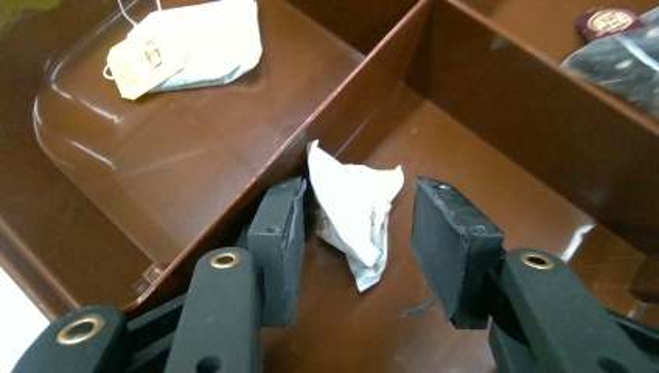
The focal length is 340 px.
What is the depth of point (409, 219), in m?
0.130
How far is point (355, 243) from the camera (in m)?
0.090
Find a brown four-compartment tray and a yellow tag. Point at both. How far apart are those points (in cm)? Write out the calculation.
Brown four-compartment tray: pixel (425, 84), depth ≈ 13.7 cm
Yellow tag: pixel (145, 61), depth ≈ 14.1 cm
Offset in the image plane ≈ 11.7 cm
Depth offset = 14.1 − 13.7 = 0.4 cm
Straight-line distance = √(offset in the image plane² + depth offset²) = √(11.7² + 0.4²) = 11.7 cm
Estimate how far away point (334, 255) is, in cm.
12.7
